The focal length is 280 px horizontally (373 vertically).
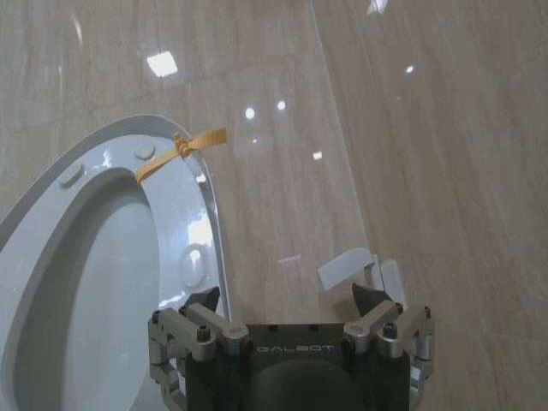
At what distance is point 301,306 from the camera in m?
0.594

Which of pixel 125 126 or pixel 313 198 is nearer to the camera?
pixel 125 126

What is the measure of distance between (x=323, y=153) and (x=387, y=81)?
0.919 ft

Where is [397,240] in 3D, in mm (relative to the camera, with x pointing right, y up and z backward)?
(199, -32, -453)

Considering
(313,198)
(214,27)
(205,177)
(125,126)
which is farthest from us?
(214,27)

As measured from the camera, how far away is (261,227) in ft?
2.130

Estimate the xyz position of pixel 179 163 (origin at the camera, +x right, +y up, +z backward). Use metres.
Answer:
(-0.154, 0.059, -0.432)

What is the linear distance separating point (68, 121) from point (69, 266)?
0.463m

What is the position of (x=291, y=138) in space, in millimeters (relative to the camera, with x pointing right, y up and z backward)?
(38, 147, -714)

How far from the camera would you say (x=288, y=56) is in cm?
78.3

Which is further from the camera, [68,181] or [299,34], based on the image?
[299,34]

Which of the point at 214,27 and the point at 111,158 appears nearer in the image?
the point at 111,158

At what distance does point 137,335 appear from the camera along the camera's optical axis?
1.343ft

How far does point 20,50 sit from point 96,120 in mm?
302

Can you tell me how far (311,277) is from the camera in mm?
611

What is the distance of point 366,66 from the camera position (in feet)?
1.582

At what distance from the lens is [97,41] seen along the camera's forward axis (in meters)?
0.798

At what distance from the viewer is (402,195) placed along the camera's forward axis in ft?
1.409

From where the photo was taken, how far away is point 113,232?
1.533 feet

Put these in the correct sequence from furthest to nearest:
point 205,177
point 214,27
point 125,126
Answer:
point 214,27, point 125,126, point 205,177

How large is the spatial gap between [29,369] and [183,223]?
0.273 meters

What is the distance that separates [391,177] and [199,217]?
31.0 cm

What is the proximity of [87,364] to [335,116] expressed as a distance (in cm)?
64.8
